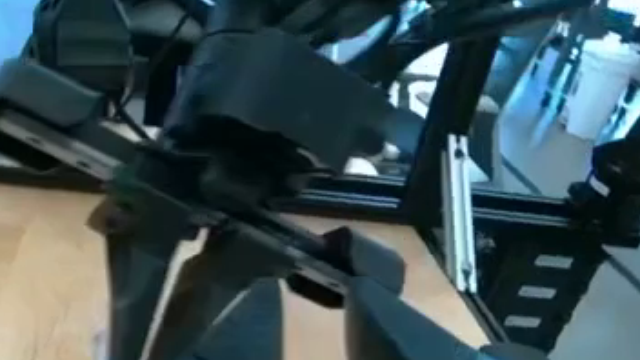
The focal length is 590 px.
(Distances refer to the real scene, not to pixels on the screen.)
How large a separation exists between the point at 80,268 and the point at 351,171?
366 millimetres

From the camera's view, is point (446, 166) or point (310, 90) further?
point (446, 166)

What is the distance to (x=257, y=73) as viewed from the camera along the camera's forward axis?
191 mm

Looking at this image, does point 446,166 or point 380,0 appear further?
point 446,166

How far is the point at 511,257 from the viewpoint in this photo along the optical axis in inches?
26.41

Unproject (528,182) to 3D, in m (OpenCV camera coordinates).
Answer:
(1.075, 0.017, 3.209)

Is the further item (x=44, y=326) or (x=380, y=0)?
(x=44, y=326)

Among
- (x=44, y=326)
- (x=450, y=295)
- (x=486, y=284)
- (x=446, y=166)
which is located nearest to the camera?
(x=44, y=326)

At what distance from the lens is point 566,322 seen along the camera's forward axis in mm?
722

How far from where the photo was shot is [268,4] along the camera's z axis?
242 millimetres

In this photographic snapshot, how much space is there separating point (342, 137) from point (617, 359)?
2.241 metres

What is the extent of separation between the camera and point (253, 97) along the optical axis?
0.618ft

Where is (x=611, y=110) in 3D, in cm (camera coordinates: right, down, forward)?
(184.3, -44.3, 397.3)

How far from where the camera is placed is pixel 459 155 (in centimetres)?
58.9

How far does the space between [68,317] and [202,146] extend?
0.764 ft

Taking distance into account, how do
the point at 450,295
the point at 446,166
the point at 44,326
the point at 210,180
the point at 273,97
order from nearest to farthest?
the point at 273,97 → the point at 210,180 → the point at 44,326 → the point at 450,295 → the point at 446,166

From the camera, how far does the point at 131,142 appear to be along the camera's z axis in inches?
8.50

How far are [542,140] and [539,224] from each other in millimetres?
3466

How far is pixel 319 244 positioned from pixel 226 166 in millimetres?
54

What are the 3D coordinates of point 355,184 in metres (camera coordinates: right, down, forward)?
(0.036, 0.005, 0.648)

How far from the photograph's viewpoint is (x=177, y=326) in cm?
21.5

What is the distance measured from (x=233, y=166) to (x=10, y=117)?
0.083m

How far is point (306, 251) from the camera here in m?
0.245
